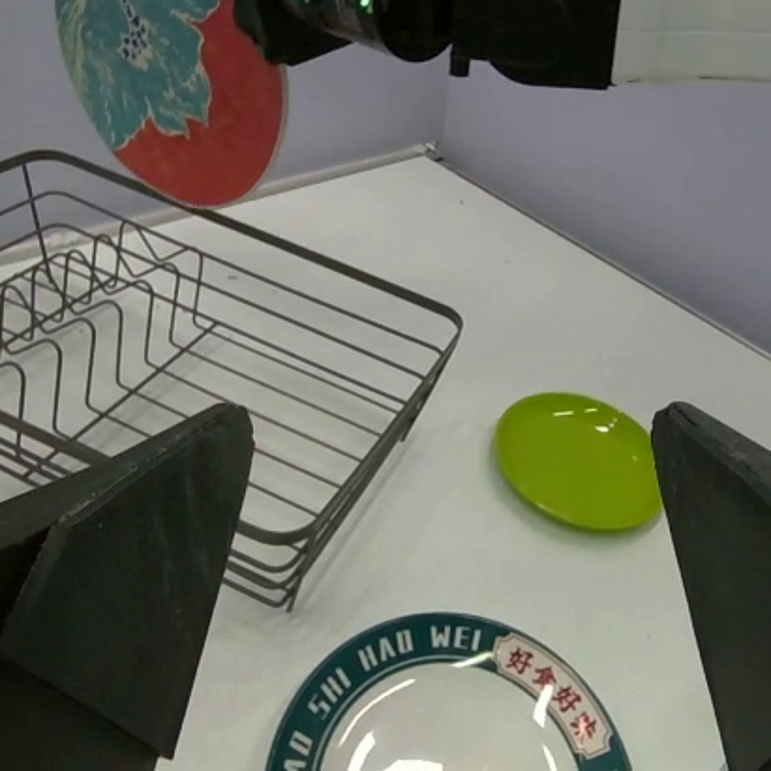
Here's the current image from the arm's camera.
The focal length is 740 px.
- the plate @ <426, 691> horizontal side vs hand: Left
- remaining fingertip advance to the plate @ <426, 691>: 0.027 metres
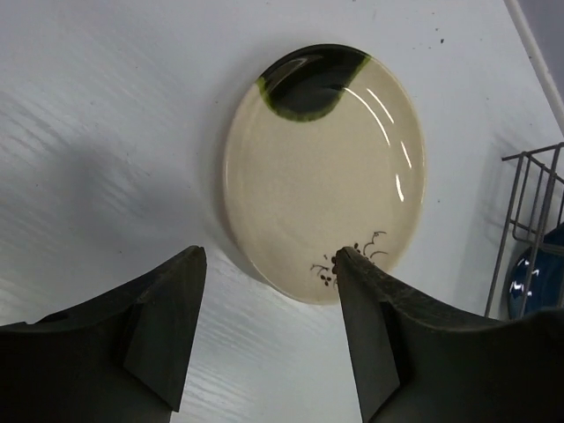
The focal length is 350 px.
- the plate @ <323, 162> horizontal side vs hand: Right
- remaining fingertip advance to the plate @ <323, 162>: 0.075 metres
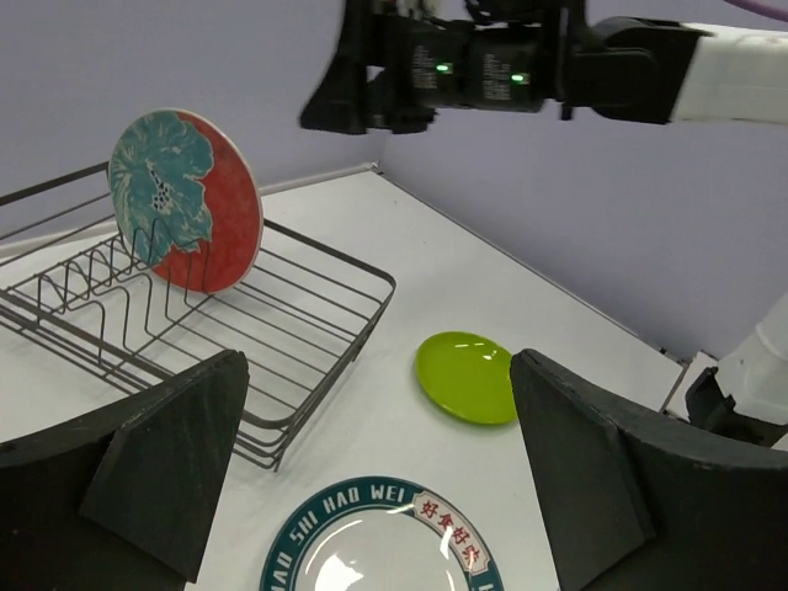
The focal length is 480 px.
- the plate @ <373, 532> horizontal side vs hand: Left
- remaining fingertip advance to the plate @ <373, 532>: 0.030 metres
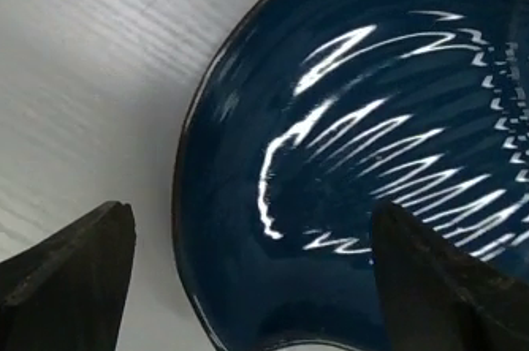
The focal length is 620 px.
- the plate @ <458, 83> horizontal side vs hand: Right
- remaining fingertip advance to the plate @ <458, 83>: 0.074 metres
